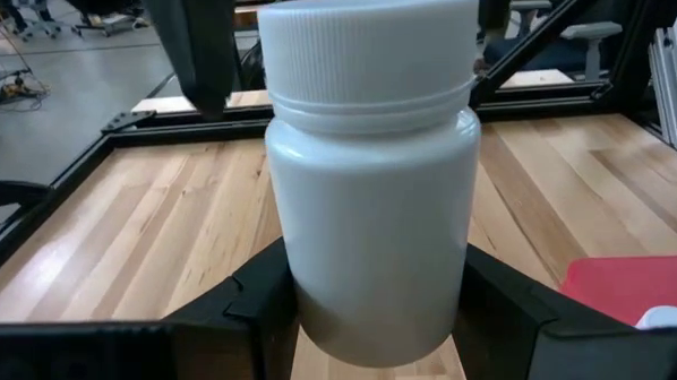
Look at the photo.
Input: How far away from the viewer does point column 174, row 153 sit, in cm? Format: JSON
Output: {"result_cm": 51.6}
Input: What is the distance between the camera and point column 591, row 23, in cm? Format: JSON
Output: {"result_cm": 160.3}
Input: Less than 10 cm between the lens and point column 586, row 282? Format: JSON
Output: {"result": false}
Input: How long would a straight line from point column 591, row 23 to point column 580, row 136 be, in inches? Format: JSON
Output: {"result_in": 61.3}
